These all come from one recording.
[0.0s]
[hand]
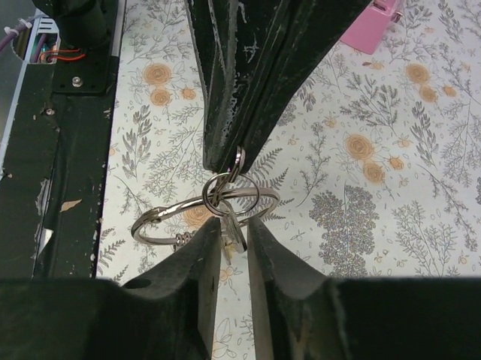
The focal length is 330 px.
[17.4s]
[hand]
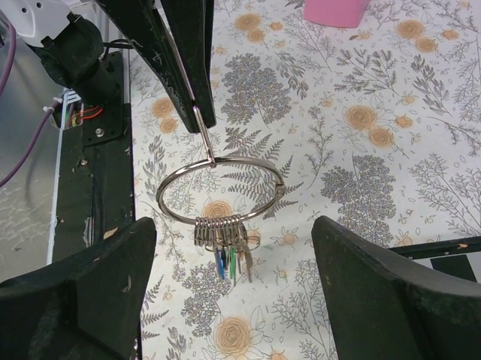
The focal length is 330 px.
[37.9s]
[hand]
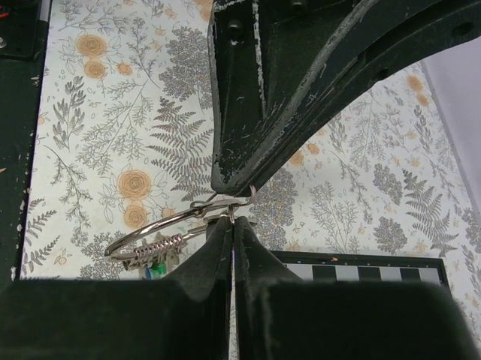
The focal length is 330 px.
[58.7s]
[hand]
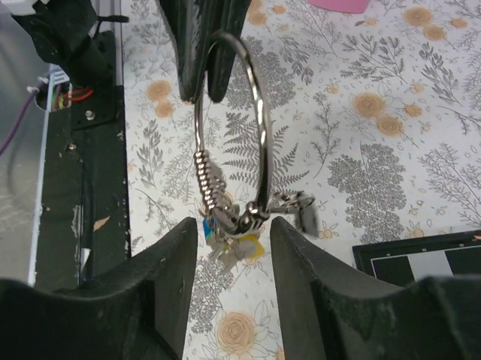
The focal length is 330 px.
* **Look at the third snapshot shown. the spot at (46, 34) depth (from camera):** 437 mm
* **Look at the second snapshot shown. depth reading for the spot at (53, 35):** 413 mm
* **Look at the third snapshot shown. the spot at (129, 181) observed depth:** 400 mm
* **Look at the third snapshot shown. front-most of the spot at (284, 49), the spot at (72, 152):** the spot at (284, 49)
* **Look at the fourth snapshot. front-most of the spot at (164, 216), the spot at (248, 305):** the spot at (248, 305)
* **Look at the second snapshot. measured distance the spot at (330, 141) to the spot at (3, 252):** 492 mm
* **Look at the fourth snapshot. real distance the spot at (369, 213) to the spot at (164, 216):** 243 mm
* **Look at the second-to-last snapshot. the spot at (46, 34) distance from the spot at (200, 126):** 241 mm
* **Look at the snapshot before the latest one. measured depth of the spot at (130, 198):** 393 mm
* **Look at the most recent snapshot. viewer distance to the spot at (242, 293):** 351 mm
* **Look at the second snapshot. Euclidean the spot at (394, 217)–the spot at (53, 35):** 482 mm
